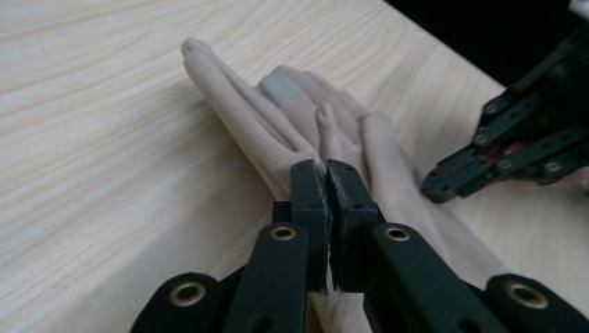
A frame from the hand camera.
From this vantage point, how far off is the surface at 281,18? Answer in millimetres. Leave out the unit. 289
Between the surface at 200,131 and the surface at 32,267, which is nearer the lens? surface at 32,267
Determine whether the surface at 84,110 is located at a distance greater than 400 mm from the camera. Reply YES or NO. NO
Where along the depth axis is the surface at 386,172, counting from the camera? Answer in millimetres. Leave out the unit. 200
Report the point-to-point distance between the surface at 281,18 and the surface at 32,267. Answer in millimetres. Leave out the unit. 265
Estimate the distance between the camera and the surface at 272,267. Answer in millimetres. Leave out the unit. 60
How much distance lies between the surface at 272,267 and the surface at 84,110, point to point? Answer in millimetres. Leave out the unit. 160
